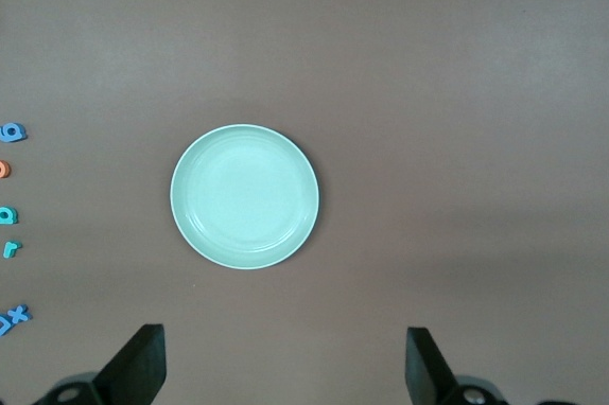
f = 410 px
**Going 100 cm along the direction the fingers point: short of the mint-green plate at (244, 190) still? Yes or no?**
no

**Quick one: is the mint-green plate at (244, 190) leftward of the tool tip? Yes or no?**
yes

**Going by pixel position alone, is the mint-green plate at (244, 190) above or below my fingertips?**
above

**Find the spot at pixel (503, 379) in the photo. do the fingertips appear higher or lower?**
higher

